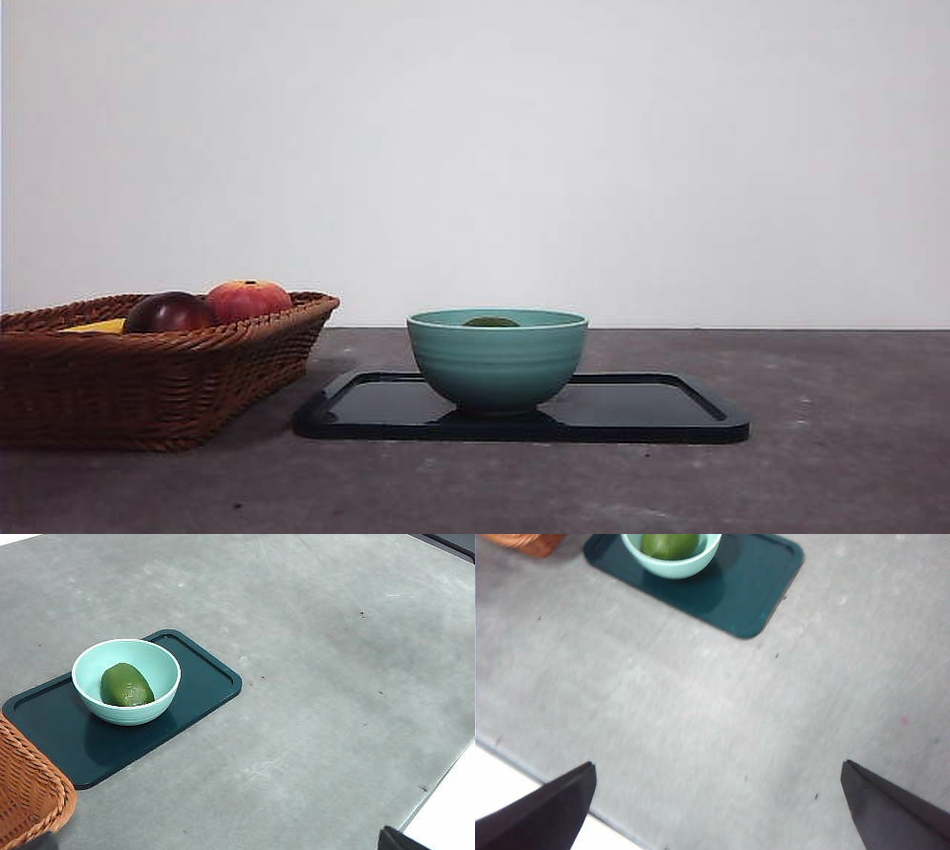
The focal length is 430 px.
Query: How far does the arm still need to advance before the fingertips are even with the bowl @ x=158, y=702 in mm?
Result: 359 millimeters ahead.
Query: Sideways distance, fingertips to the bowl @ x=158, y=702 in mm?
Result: Probably 70 millimeters left.
